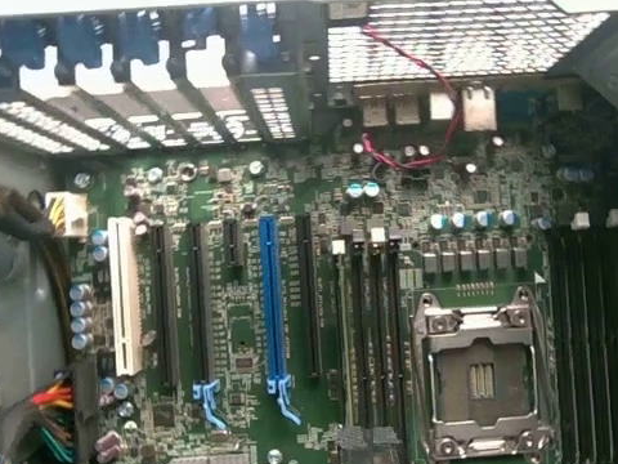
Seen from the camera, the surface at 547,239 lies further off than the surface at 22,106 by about 7.3 centimetres.
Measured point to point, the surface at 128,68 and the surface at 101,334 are 16.7 centimetres apart.
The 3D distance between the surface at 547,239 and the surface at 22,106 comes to 27.2 centimetres.
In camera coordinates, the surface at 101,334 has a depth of 29.7 centimetres.
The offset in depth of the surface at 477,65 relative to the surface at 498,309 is -3.9 centimetres.
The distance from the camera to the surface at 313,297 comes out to 28.5 centimetres.
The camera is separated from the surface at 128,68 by 19.2 centimetres.
